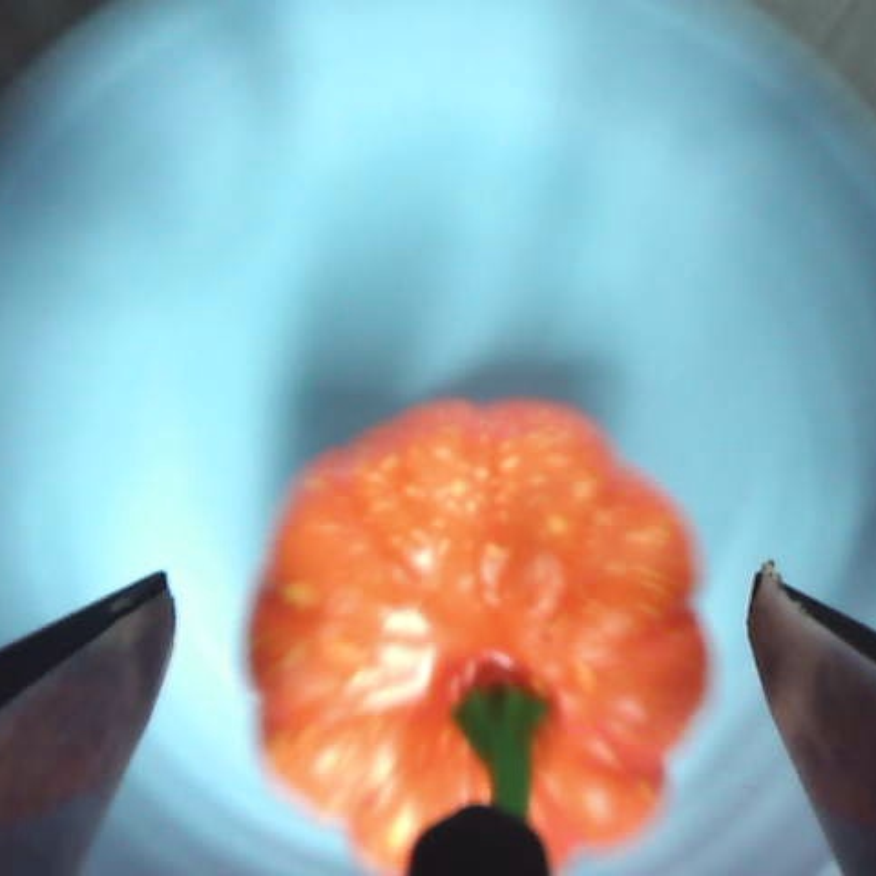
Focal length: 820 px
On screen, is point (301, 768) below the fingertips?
Yes.
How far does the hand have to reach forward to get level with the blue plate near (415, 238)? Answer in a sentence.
Along the tool axis, the blue plate sits beyond the tool tip by 6.8 cm.
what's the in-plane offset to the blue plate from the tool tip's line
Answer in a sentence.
The alignment correction needed for the blue plate in the gripper's frame is 1.1 cm left and 4.8 cm up.
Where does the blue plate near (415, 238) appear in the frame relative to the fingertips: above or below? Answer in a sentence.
In the frame, the blue plate near (415, 238) is above the fingertips.
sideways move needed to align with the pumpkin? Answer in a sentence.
Compared with the fingertips, the pumpkin sits off to the side by 0.2 cm right.
